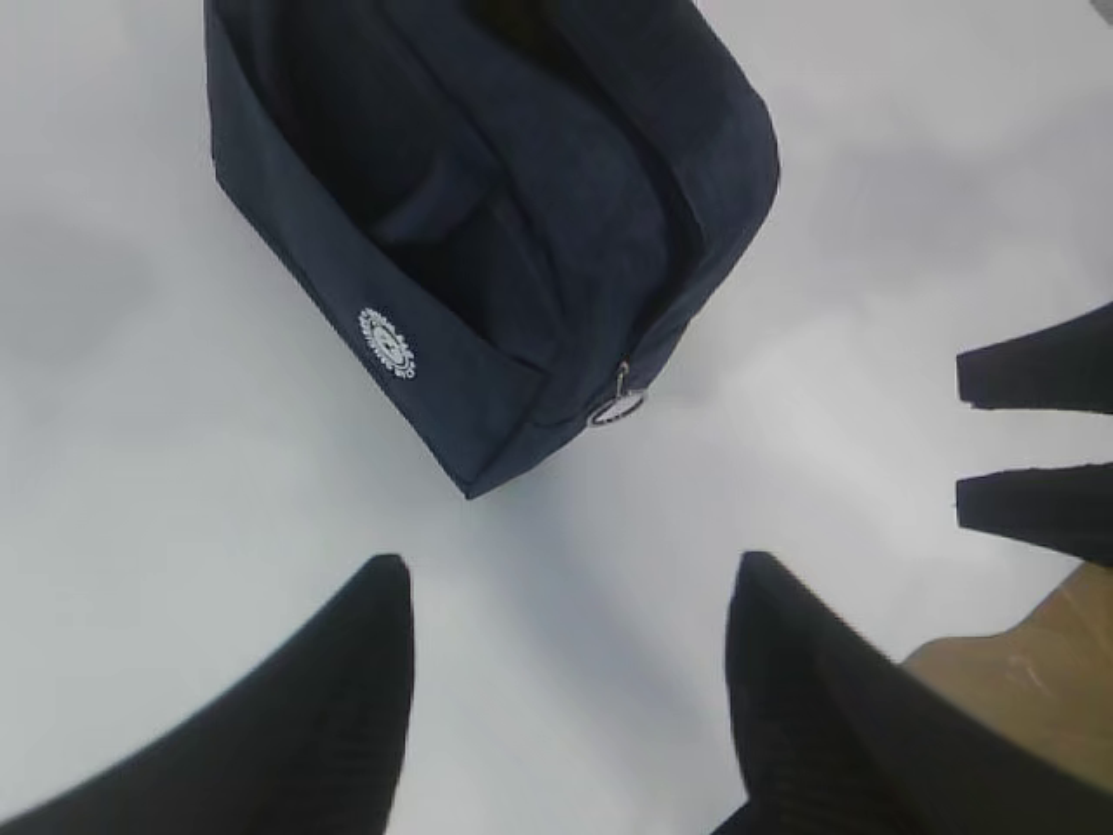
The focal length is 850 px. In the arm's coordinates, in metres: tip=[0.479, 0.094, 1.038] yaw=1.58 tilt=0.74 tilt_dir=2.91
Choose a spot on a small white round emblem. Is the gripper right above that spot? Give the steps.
Small white round emblem: pixel (386, 341)
Spot straight below the gripper: (421, 670)
Gap right in the image ≈ -0.028 m
Gap up in the image ≈ 0.114 m
Image right, in the arm's axes = (cos(yaw), sin(yaw)) = (cos(1.58), sin(1.58)) = (-0.009, 1.000)
Image up, in the arm's axes = (-sin(yaw), cos(yaw)) = (-1.000, -0.009)
Move = gap right * image right + gap up * image up = -0.028 * (-0.009, 1.000) + 0.114 * (-1.000, -0.009) = (-0.114, -0.029) m
Goal = tip + move = (0.479, 0.094) + (-0.114, -0.029) = (0.365, 0.065) m
Distance to move = sqrt((-0.114)^2 + (-0.029)^2) = 0.118 m
Lined up (within 0.02 m)? 0.118 >= 0.02, so no
